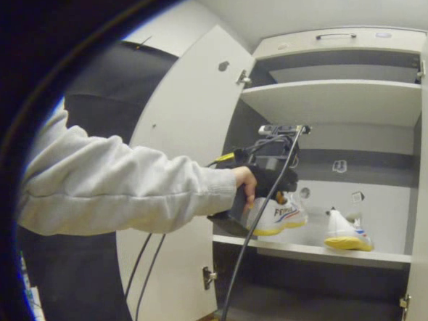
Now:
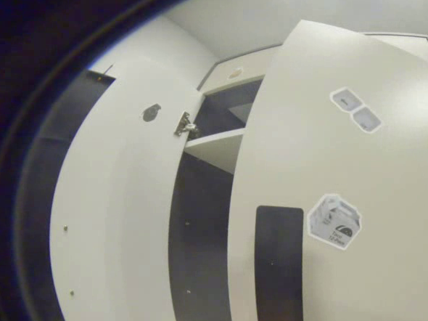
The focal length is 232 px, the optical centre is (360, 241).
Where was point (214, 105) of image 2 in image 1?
[261, 68]
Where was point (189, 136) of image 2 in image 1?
[245, 86]
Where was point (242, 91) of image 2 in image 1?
[286, 60]
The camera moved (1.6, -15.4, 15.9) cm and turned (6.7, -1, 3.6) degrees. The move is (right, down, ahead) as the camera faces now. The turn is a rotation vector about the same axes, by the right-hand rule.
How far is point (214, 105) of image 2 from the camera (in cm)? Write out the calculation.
Same point in image 1: (261, 68)
Lens distortion: too large to triangulate
Depth: about 36.8 cm
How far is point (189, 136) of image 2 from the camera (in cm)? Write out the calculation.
Same point in image 1: (245, 86)
Lens distortion: too large to triangulate
Depth: about 32.6 cm
